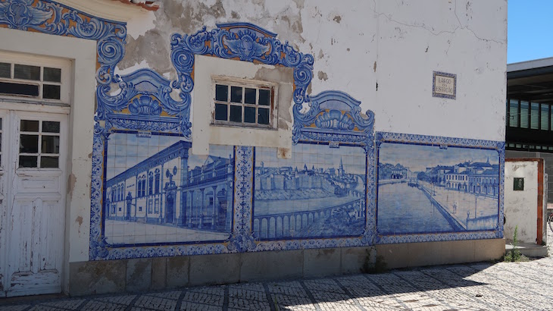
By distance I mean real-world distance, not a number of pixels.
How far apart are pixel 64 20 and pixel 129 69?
2.75ft

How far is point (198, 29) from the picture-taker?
6.38m

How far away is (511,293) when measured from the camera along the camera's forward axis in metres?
6.79

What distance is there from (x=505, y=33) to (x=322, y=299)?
592 centimetres

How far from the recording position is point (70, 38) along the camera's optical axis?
18.6ft

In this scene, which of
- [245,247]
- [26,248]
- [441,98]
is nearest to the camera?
[26,248]

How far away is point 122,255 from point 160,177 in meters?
0.98

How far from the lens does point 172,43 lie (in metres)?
6.20

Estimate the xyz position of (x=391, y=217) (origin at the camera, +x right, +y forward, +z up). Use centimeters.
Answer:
(172, 778, -92)

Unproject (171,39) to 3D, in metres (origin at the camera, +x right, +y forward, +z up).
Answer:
(-1.25, 6.20, 1.38)

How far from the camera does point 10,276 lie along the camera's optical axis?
5.50 meters

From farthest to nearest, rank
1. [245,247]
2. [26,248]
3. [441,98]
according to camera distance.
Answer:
[441,98]
[245,247]
[26,248]

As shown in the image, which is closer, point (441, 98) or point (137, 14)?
point (137, 14)

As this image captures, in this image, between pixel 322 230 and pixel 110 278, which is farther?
pixel 322 230

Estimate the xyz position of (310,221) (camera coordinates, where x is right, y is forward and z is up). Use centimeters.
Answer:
(46, 709, -89)

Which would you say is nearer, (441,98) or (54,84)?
(54,84)

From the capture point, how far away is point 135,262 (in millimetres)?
5984

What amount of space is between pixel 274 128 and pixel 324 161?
0.89 metres

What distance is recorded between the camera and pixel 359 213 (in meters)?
7.49

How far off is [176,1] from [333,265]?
160 inches

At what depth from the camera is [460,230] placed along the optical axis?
852 centimetres

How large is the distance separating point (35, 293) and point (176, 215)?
1716 mm

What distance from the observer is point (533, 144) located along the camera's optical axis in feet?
76.8
